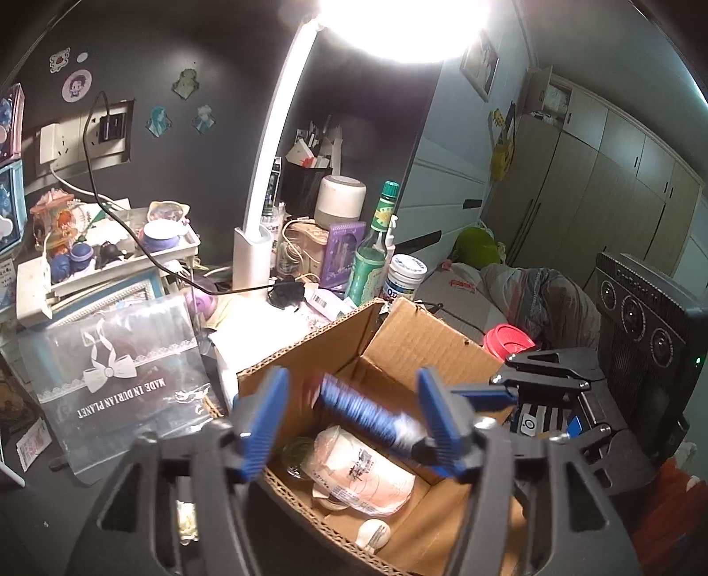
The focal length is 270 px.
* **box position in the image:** (x=425, y=341)
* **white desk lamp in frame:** 1
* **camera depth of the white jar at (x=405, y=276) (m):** 0.499
